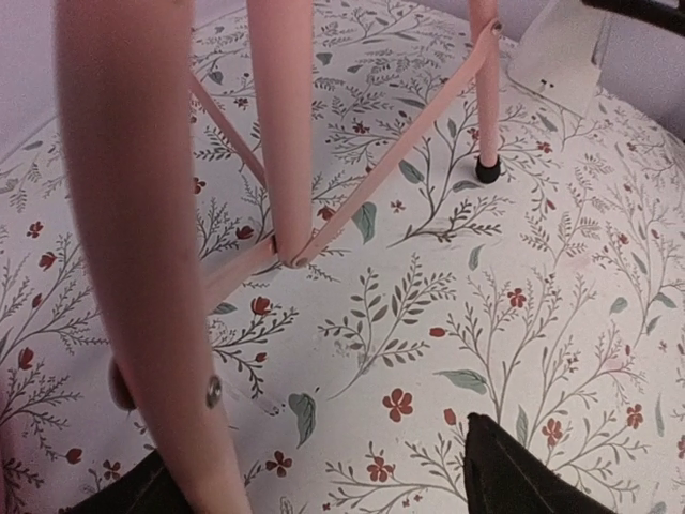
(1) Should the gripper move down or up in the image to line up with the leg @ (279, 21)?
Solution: Up.
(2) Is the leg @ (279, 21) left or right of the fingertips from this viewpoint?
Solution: Left.
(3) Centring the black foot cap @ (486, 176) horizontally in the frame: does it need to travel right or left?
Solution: Left.
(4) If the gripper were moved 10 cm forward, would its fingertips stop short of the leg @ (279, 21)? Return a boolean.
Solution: False
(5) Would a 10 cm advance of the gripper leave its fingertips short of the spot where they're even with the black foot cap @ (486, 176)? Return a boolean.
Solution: True
